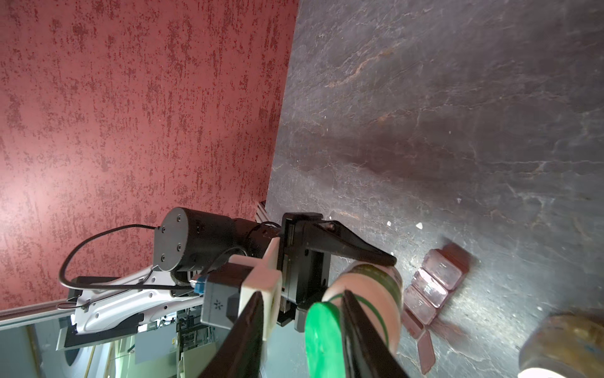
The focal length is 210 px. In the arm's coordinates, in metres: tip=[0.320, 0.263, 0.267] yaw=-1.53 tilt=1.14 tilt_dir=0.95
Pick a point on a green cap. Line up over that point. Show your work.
Green cap: at (321, 328)
Where the gripper would land: (502, 250)
Offset right in the image ≈ -0.007 m
Offset up in the image ≈ -0.016 m
Image right, in the arm's axes = (cos(yaw), sin(yaw)) = (cos(-1.53), sin(-1.53)) = (0.041, -0.999)
Image up, in the arm's axes = (-sin(yaw), cos(yaw)) = (0.999, 0.041)
Move = offset right · image right + offset up · image up = -0.007 · (0.041, -0.999) + (-0.016) · (0.999, 0.041) = (-0.016, 0.006) m
New position = tip + move = (0.320, 0.263) + (-0.016, 0.006) = (0.304, 0.269) m
Length of the move = √((-0.016)² + 0.006²) = 0.017 m
Lined up before moving (within 0.02 m)? 0.017 < 0.02, so yes
